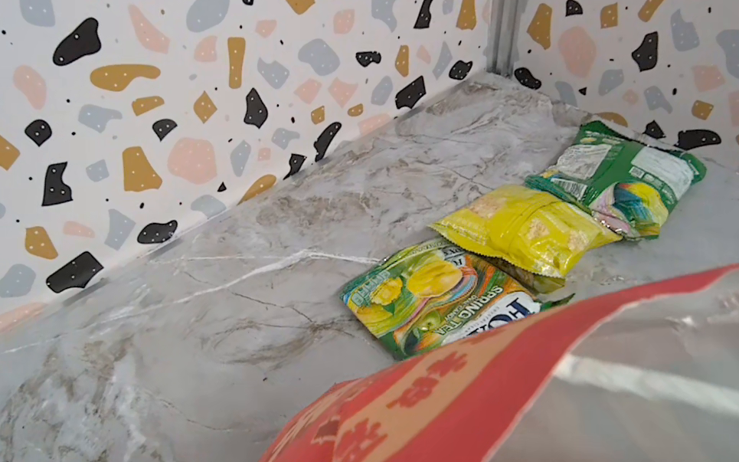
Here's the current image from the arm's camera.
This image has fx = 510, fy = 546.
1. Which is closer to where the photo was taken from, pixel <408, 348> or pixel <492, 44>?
Pixel <408, 348>.
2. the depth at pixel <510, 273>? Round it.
48 cm.
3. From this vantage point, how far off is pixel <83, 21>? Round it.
46 cm.
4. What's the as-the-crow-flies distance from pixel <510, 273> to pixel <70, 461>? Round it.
40 cm.
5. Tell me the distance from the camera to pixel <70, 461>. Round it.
37 cm.
